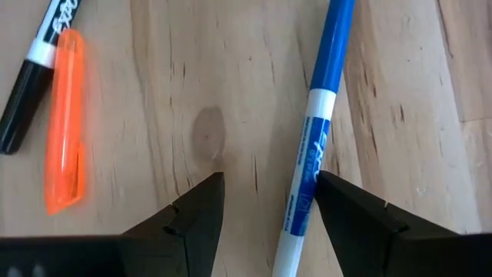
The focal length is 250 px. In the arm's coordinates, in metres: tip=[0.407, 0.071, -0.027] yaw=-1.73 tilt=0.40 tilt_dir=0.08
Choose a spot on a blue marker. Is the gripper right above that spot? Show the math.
Blue marker: pixel (315, 162)
Where the gripper would land: (275, 180)
Offset right in the image ≈ 0.013 m
Offset up in the image ≈ 0.009 m
Image right, in the arm's axes = (cos(yaw), sin(yaw)) = (cos(-1.73), sin(-1.73)) = (-0.159, -0.987)
Image up, in the arm's axes = (-sin(yaw), cos(yaw)) = (0.987, -0.159)
Move = offset right × image right + offset up × image up = 0.013 × (-0.159, -0.987) + 0.009 × (0.987, -0.159) = (0.007, -0.014) m
Goal = tip + move = (0.407, 0.071) + (0.007, -0.014) = (0.414, 0.057) m
Length of the move = √(0.007² + (-0.014)²) = 0.016 m
Lined up (within 0.02 m)? 0.016 < 0.02, so yes
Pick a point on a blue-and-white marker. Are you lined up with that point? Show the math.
Blue-and-white marker: pixel (314, 146)
Where the gripper would land: (275, 180)
Offset right in the image ≈ 0.013 m
Offset up in the image ≈ 0.014 m
Image right, in the arm's axes = (cos(yaw), sin(yaw)) = (cos(-1.73), sin(-1.73)) = (-0.159, -0.987)
Image up, in the arm's axes = (-sin(yaw), cos(yaw)) = (0.987, -0.159)
Move = offset right × image right + offset up × image up = 0.013 × (-0.159, -0.987) + 0.014 × (0.987, -0.159) = (0.012, -0.015) m
Goal = tip + move = (0.407, 0.071) + (0.012, -0.015) = (0.419, 0.056) m
Length of the move = √(0.012² + (-0.015)²) = 0.019 m
Lined up (within 0.02 m)? 0.019 < 0.02, so yes
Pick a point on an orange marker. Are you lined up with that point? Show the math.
Orange marker: pixel (65, 124)
Where the gripper would land: (275, 180)
Offset right in the image ≈ -0.078 m
Offset up in the image ≈ 0.022 m
Image right, in the arm's axes = (cos(yaw), sin(yaw)) = (cos(-1.73), sin(-1.73)) = (-0.159, -0.987)
Image up, in the arm's axes = (-sin(yaw), cos(yaw)) = (0.987, -0.159)
Move = offset right × image right + offset up × image up = -0.078 × (-0.159, -0.987) + 0.022 × (0.987, -0.159) = (0.034, 0.073) m
Goal = tip + move = (0.407, 0.071) + (0.034, 0.073) = (0.441, 0.144) m
Length of the move = √(0.034² + 0.073²) = 0.081 m
Lined up (within 0.02 m)? 0.081 ≥ 0.02, so no
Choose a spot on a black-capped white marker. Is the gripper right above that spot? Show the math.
Black-capped white marker: pixel (34, 73)
Where the gripper would land: (275, 180)
Offset right in the image ≈ -0.091 m
Offset up in the image ≈ 0.041 m
Image right, in the arm's axes = (cos(yaw), sin(yaw)) = (cos(-1.73), sin(-1.73)) = (-0.159, -0.987)
Image up, in the arm's axes = (-sin(yaw), cos(yaw)) = (0.987, -0.159)
Move = offset right × image right + offset up × image up = -0.091 × (-0.159, -0.987) + 0.041 × (0.987, -0.159) = (0.055, 0.083) m
Goal = tip + move = (0.407, 0.071) + (0.055, 0.083) = (0.462, 0.154) m
Length of the move = √(0.055² + 0.083²) = 0.100 m
Lined up (within 0.02 m)? 0.100 ≥ 0.02, so no
